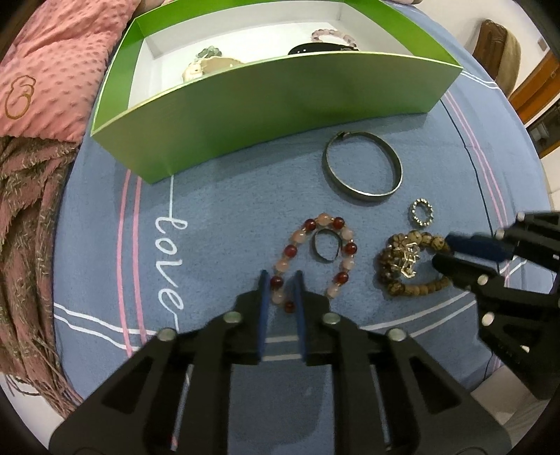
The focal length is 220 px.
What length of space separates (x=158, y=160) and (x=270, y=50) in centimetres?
17.0

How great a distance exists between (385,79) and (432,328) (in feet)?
0.606

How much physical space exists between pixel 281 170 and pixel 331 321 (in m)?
0.104

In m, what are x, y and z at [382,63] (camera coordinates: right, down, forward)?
(0.063, -0.098, 0.094)

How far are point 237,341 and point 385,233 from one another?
0.385 feet

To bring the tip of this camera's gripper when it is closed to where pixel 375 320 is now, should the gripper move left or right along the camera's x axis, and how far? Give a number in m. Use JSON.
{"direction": "right", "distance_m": 0.064}

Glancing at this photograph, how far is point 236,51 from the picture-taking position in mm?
177

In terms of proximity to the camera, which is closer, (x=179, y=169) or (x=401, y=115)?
(x=179, y=169)

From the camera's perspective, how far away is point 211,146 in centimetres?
13.1

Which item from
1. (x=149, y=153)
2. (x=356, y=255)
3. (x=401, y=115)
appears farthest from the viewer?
(x=401, y=115)

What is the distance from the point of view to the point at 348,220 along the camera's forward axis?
139mm

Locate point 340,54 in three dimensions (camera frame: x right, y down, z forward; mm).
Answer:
(32, -89, 84)

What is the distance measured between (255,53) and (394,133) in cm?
16.3

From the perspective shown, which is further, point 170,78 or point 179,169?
point 170,78

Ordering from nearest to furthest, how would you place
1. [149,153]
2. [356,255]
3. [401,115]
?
1. [149,153]
2. [356,255]
3. [401,115]

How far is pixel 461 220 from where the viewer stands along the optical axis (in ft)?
0.459

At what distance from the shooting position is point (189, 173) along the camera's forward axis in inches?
5.71

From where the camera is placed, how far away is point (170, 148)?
11.5cm

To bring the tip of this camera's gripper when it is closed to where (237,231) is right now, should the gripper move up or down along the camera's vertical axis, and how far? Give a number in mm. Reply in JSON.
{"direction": "up", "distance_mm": 30}

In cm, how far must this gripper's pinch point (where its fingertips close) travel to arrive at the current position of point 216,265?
4.1

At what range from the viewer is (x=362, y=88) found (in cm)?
11.5

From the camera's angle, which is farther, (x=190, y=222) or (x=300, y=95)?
(x=190, y=222)

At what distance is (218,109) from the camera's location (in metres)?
0.101

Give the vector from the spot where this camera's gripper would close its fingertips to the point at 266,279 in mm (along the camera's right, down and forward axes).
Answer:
(-7, -4, -15)

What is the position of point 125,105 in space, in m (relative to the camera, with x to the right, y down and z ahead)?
(-0.115, -0.088, 0.112)

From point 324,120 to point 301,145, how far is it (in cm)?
2.6

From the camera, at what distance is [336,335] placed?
0.225 ft
